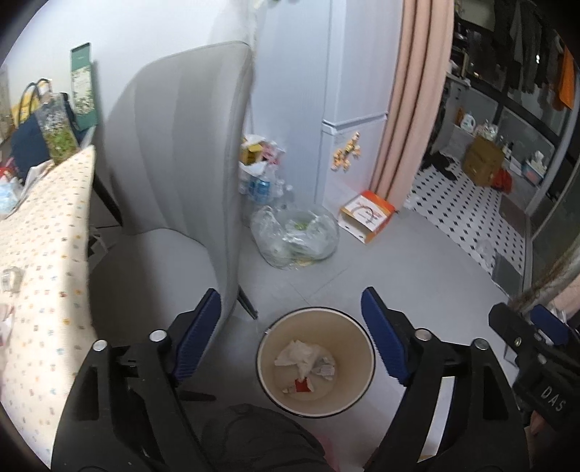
[request] How far away does point (298, 282) sit from the point where this was shot?
[reply] approx. 974 millimetres
[request] Give me the range from the camera to point (396, 229).
[reply] approx. 1201 millimetres
[request] Say whether point (206, 238) is located less than 200 millimetres from the camera that shot this.
[reply] no
[request] Nearer to camera: point (131, 238), or point (319, 191)?
[reply] point (131, 238)
[request] Tell me: point (199, 92) or point (288, 190), which is nearer the camera?
[reply] point (199, 92)
